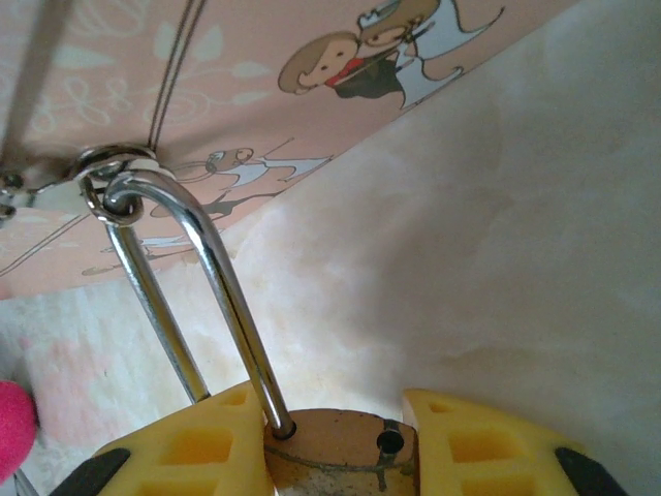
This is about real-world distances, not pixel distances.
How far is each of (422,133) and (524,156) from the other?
0.02 metres

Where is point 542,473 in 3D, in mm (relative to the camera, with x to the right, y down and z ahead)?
(30, 32, 58)

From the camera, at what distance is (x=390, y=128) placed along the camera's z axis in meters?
0.09

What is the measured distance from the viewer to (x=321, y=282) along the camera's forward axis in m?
0.12

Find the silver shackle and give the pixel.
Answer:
(224, 280)

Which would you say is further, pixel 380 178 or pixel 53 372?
pixel 53 372

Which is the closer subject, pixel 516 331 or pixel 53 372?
pixel 516 331

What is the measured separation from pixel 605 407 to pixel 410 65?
7.1cm

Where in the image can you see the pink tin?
(155, 82)

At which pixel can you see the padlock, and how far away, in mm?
[341, 445], 71 mm

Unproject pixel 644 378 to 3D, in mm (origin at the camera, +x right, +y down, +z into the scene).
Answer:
(53, 21, 68)

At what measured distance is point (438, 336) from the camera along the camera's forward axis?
0.09 metres

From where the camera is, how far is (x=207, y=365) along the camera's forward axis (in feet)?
0.54

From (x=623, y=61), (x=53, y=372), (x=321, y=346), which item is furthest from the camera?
(x=53, y=372)

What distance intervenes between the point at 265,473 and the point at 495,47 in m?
0.09

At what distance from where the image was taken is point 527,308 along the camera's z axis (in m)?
0.08

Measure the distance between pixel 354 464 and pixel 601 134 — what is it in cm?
7.0

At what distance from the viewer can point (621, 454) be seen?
0.07 meters

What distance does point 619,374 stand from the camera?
2.77 inches

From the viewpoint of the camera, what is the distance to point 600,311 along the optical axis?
0.07m
